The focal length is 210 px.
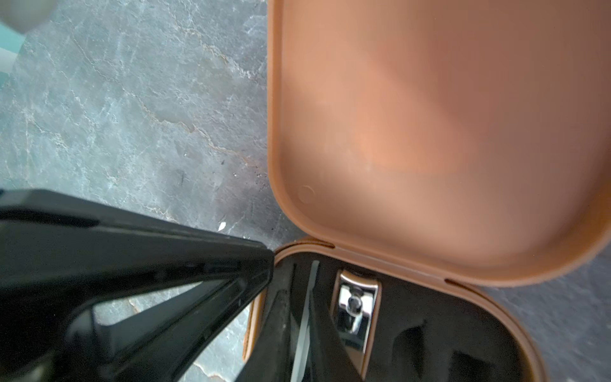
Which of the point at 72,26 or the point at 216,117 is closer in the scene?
the point at 216,117

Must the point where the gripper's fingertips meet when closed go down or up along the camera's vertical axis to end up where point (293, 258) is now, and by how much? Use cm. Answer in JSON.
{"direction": "up", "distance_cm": 1.8}

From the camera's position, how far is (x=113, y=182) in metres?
0.17

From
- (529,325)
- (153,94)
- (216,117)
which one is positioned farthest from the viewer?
(153,94)

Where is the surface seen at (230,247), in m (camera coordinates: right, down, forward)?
(-0.026, 0.021, 0.079)

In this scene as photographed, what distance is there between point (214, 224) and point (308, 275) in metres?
0.07

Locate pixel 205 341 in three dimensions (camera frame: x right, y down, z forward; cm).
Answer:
(-3.4, 5.3, 7.7)

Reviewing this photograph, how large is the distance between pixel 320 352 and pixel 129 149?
18.6 cm

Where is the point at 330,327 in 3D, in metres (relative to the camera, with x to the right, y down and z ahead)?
(0.010, 0.045, 0.073)

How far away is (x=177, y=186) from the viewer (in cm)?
14.7

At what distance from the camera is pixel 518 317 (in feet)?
0.28

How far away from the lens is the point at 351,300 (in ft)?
0.31

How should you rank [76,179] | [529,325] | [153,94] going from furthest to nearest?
[76,179] > [153,94] > [529,325]

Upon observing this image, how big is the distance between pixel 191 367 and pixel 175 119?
6.03 inches

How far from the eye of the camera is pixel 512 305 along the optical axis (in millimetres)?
87

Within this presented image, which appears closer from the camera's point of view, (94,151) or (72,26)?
(94,151)

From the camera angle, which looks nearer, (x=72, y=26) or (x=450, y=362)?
(x=450, y=362)

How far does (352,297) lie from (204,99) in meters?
0.14

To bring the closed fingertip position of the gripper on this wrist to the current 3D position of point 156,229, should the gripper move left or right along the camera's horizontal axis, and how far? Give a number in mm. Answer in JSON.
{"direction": "left", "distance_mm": 47}

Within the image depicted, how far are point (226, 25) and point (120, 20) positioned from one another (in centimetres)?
11.0

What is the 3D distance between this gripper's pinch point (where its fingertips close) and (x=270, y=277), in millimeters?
18

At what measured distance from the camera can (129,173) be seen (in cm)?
16.4

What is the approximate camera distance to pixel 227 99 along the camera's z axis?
0.451 ft

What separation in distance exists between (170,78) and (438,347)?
0.21 meters

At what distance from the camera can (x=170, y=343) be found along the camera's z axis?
7.4cm

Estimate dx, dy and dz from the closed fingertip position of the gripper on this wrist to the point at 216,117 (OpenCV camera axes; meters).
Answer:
(-0.055, -0.092, 0.044)

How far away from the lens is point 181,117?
0.15 metres
